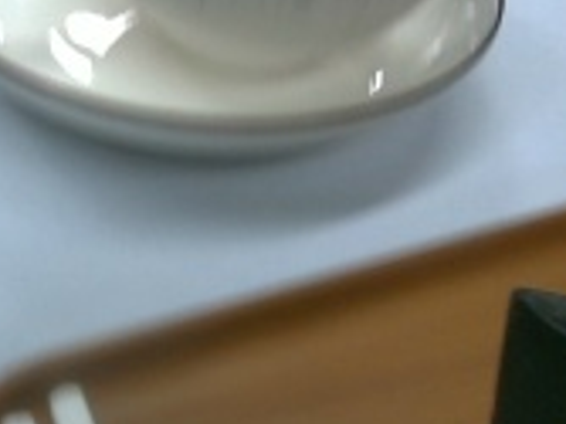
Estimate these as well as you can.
**Need depth of point (228, 266) from the camera. Write numbers in words.**
nineteen centimetres

**Is distance camera to point (537, 371) smaller than 6.7 centimetres? Yes or no?**
no

**I'd like the distance from the camera to point (550, 323). Write numbers in words.**
nine centimetres

**Could you estimate how far point (408, 181) is from the camera? Write numbers in words.**
twenty-two centimetres

